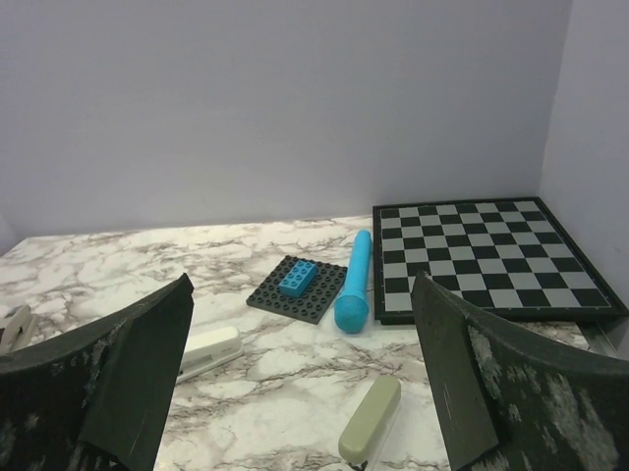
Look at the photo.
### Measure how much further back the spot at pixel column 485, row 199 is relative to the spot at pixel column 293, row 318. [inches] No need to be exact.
roughly 7 inches

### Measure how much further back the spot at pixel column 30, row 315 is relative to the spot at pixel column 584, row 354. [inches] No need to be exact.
roughly 23 inches

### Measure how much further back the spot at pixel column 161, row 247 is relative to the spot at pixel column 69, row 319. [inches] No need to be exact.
roughly 6 inches

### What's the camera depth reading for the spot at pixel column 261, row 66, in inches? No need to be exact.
roughly 26 inches

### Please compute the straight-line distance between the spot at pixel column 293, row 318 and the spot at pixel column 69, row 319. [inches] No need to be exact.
roughly 15 inches

